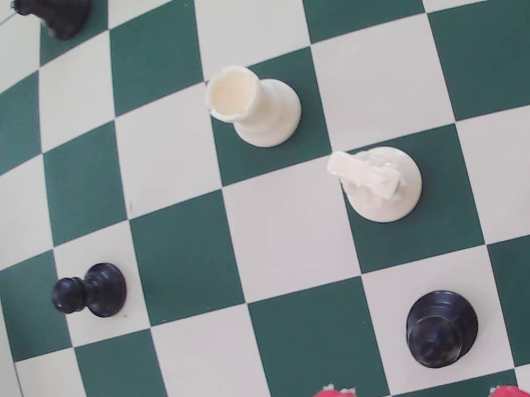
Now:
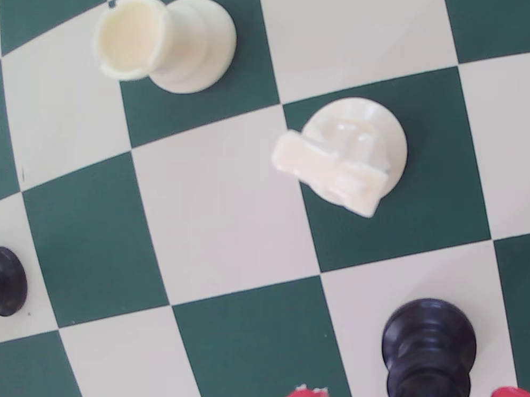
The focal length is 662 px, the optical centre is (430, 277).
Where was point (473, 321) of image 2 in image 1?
[475, 307]
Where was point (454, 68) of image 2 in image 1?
[453, 125]
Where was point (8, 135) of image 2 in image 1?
[119, 175]
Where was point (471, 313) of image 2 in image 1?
[473, 301]
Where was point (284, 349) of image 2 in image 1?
[334, 336]
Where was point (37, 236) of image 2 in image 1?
[139, 254]
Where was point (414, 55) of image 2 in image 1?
[424, 115]
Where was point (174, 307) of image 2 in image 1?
[249, 305]
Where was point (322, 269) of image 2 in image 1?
[362, 271]
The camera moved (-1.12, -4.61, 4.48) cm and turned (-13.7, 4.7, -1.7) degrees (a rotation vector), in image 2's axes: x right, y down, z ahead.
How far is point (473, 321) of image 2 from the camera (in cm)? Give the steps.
Same point in image 1: (475, 307)
Lens distortion: small
Without the rotation = (475, 307) rotated by (13.7, -4.7, 1.7) degrees = (422, 148)
Disparity in y = 148 − 321 = -173 px
Pixels from centre = 148 − 277 = -129 px
Depth = (focal length × move down − pixels from centre × move ahead) ÷ disparity = (662 × (-4.61) − (-129) × 4.48) ÷ (-173) = (-3051.82 − (-577.92)) ÷ (-173) = -2473.9 ÷ (-173) = 14.3 cm
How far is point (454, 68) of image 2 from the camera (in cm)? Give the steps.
Same point in image 1: (453, 125)
Lens distortion: too large to triangulate
Depth ≈ 12.8 cm
